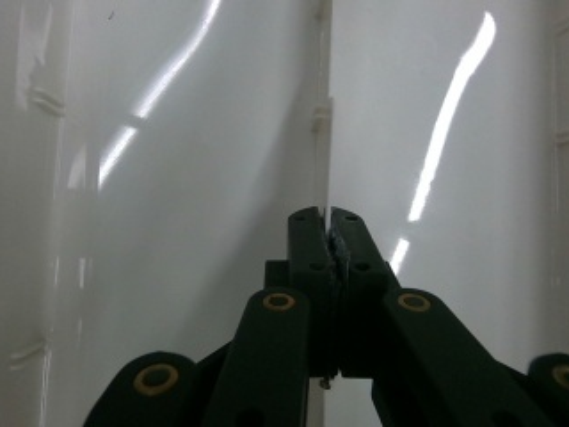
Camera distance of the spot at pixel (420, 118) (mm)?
160 mm

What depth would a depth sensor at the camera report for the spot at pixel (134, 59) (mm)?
141 mm

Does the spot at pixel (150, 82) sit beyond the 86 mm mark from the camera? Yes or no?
Yes

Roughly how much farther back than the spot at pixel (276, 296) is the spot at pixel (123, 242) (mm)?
65 mm

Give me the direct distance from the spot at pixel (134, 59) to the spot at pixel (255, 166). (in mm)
59 mm

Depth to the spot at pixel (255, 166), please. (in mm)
144 mm

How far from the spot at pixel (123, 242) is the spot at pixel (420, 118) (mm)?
127 mm

